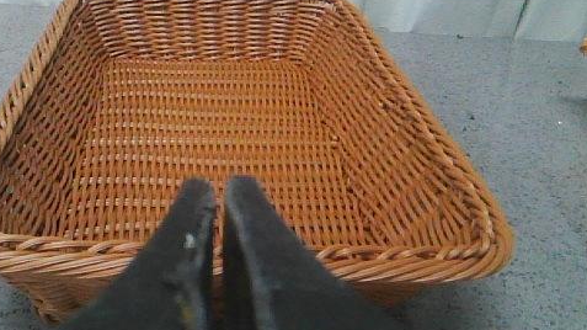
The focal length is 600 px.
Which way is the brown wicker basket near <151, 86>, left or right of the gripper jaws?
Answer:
left
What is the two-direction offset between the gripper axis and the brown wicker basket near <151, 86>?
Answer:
left by 4.6 cm; down by 10.1 cm
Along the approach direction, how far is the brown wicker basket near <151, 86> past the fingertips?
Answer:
34.6 cm
